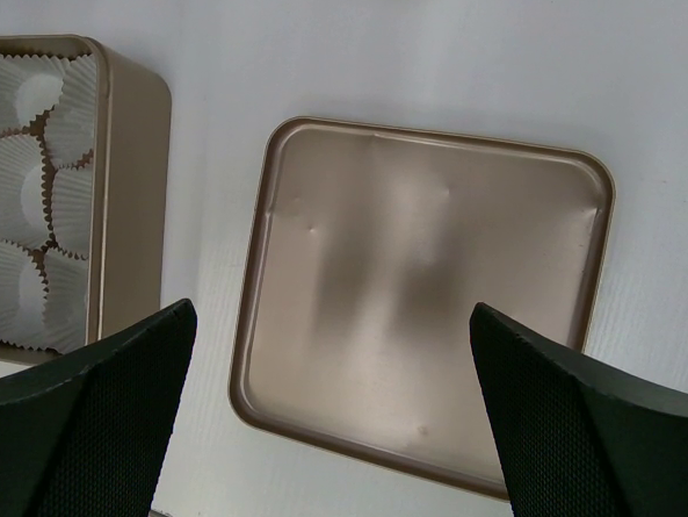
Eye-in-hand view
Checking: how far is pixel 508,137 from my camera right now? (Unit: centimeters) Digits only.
24.1

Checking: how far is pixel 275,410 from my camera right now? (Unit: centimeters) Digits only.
27.5

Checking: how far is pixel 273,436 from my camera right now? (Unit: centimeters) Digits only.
27.7

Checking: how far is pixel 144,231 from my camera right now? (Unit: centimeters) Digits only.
27.1

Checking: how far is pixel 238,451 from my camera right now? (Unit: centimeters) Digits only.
28.3

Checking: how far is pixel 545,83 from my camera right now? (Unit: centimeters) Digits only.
23.6

